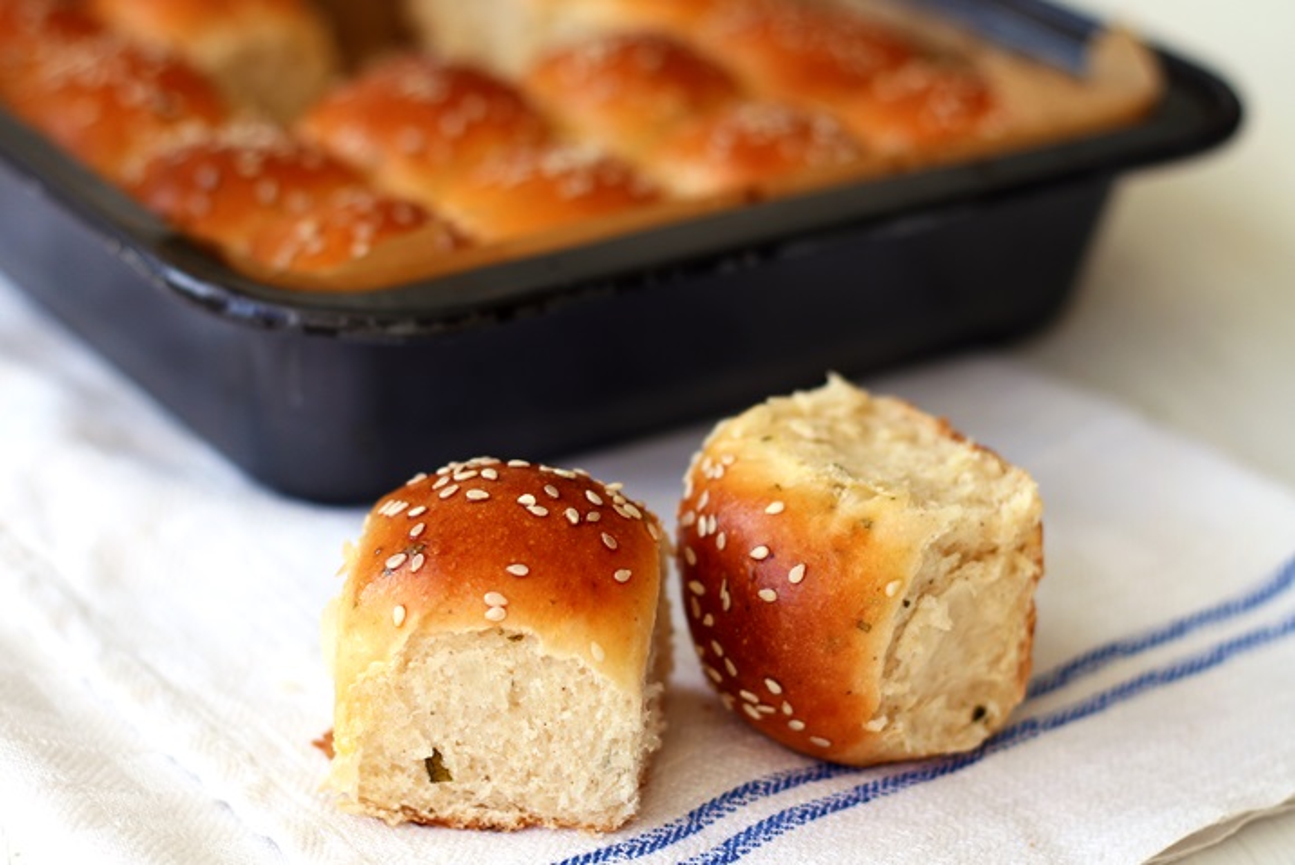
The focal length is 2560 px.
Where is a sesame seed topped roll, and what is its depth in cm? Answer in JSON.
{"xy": [860, 578], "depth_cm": 38.3}
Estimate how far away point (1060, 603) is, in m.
0.455
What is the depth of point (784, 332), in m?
0.499
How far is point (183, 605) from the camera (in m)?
0.436
